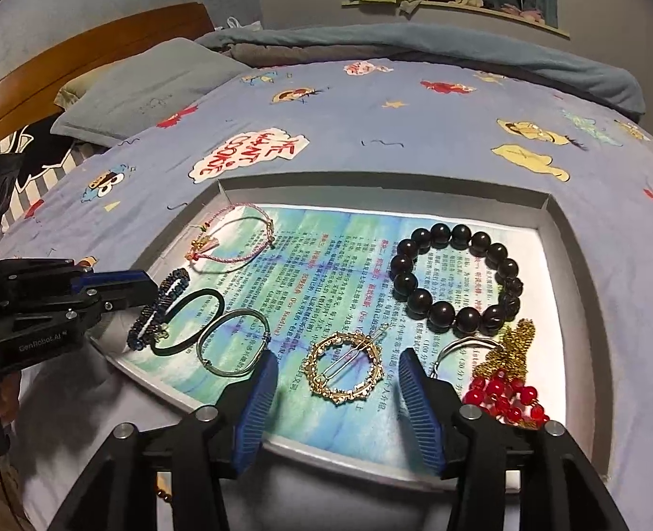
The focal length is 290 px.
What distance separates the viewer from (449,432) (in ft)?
0.216

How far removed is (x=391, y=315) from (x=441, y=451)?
0.104 m

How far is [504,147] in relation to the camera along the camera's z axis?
0.298 metres

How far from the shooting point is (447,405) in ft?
0.252

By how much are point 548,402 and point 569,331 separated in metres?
0.044

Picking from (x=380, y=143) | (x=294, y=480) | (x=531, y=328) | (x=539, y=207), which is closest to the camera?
(x=294, y=480)

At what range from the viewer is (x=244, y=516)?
0.093m

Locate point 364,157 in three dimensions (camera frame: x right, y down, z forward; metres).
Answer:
(0.041, -0.119, 0.307)

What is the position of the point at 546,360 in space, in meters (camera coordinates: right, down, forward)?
(0.117, 0.049, 0.118)

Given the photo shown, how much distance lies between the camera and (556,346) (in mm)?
121

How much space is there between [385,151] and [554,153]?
0.239 metres

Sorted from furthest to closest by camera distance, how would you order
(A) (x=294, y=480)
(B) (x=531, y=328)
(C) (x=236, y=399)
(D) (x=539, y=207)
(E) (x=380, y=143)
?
(E) (x=380, y=143)
(D) (x=539, y=207)
(B) (x=531, y=328)
(A) (x=294, y=480)
(C) (x=236, y=399)

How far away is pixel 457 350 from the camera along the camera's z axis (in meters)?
0.138

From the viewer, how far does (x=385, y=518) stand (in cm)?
8.6

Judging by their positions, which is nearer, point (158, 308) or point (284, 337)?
point (284, 337)

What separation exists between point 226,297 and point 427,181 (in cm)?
16.6

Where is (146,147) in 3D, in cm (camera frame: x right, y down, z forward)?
(-36.9, -24.7, 48.7)

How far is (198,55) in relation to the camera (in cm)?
85.9

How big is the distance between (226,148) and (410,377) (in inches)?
15.96

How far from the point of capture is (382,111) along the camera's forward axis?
0.425 metres

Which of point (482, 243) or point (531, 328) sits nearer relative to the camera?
point (531, 328)

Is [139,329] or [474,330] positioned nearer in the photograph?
[474,330]

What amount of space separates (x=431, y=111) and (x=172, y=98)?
2.361 ft
